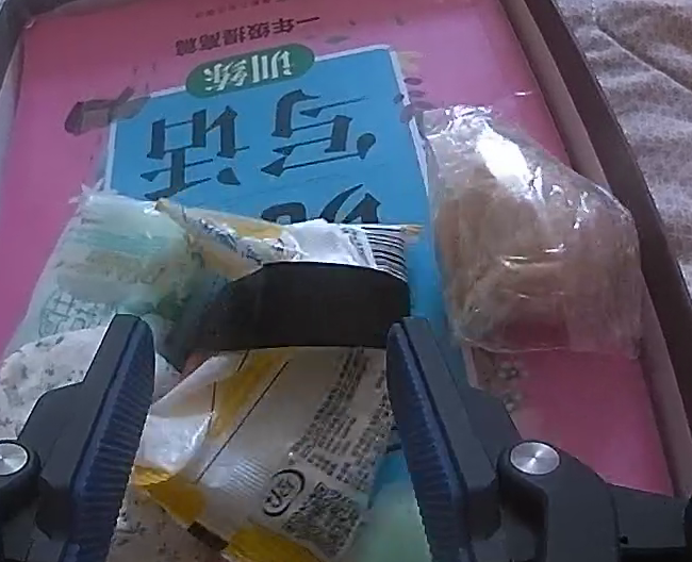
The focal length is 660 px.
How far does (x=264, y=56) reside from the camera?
0.25 metres

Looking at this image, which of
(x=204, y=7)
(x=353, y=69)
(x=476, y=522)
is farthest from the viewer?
(x=204, y=7)

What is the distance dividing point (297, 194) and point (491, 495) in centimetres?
15.1

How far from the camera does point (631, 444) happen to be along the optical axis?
0.544 feet

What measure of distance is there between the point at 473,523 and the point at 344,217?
0.14 meters

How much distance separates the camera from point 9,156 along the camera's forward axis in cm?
24.4

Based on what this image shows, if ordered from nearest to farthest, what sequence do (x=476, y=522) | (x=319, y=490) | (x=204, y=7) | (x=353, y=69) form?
1. (x=476, y=522)
2. (x=319, y=490)
3. (x=353, y=69)
4. (x=204, y=7)

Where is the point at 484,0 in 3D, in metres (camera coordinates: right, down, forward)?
(0.058, -0.110, 0.244)

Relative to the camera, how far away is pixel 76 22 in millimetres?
268

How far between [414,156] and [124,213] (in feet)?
0.32

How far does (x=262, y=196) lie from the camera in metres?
0.22

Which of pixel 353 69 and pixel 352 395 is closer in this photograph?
pixel 352 395

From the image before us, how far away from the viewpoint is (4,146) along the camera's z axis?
9.62 inches

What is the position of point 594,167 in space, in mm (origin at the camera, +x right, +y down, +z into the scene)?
(78, -33, 193)

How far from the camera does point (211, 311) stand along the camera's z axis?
0.519 feet

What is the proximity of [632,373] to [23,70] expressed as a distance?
10.62 inches

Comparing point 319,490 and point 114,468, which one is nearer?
point 114,468

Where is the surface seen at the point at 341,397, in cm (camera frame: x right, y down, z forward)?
(-0.1, 2.7, 15.2)

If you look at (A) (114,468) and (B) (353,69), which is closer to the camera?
(A) (114,468)

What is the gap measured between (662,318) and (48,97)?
0.25 meters

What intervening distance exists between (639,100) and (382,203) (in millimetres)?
101

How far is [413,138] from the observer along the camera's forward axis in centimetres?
22.0

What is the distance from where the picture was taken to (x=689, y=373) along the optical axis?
150 millimetres
